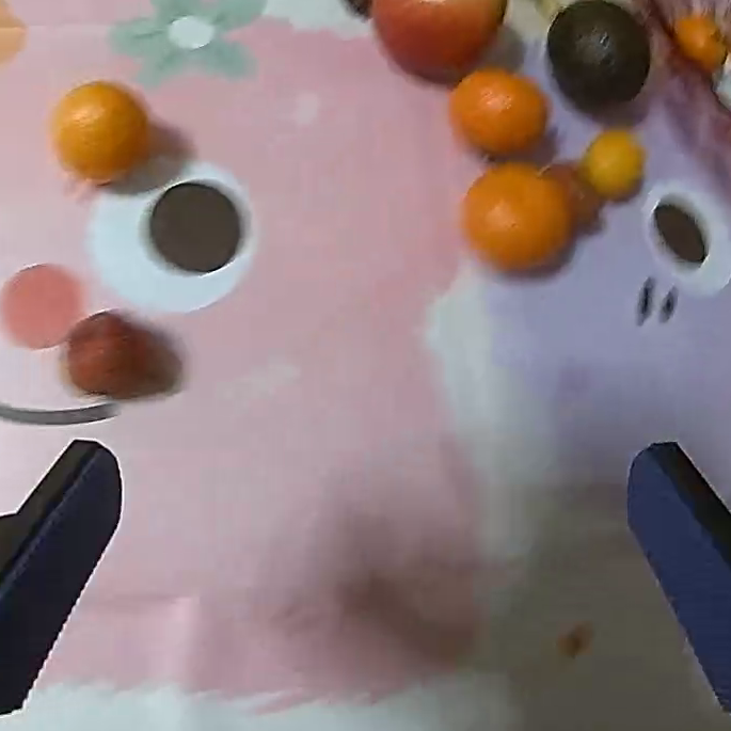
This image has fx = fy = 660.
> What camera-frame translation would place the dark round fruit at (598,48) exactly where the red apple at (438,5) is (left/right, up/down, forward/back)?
3.2 inches to the left, 0.3 inches up, 0.9 inches back
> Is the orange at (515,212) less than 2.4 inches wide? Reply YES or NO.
YES
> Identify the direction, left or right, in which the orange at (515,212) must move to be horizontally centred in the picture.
left
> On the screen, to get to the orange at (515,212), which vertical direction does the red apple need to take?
down
